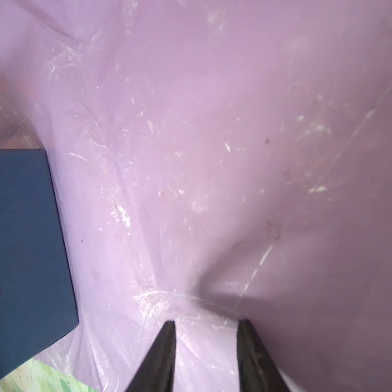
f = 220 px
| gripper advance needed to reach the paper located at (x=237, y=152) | 1.7 centimetres. |
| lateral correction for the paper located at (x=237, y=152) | Right. |
